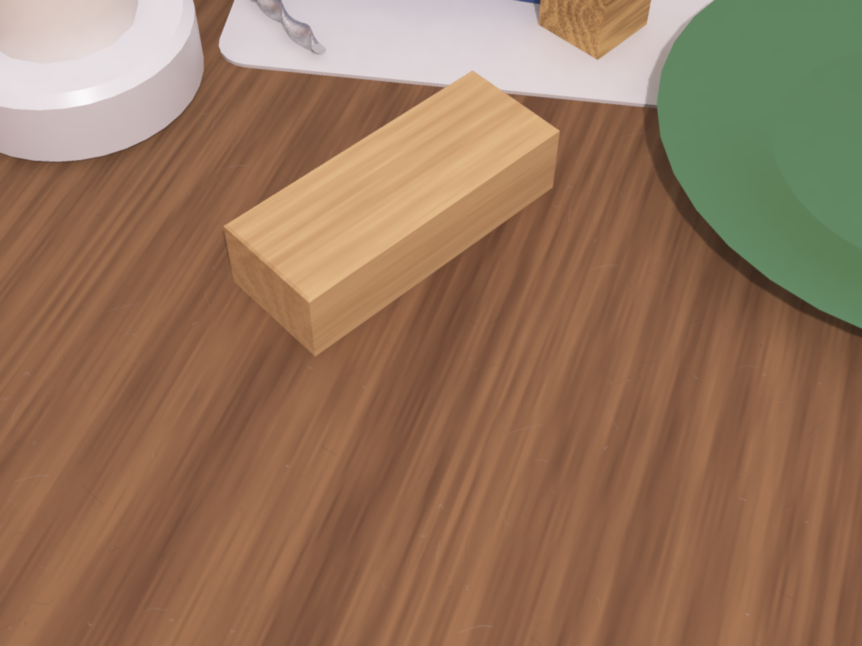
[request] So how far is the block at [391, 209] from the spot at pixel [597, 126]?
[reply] 11.8 cm
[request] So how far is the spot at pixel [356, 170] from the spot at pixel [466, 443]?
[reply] 10.8 cm
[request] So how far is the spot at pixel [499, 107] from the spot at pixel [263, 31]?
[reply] 13.2 cm
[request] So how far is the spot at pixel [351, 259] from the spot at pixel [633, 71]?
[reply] 17.8 cm
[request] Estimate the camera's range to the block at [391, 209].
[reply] 42.0 cm
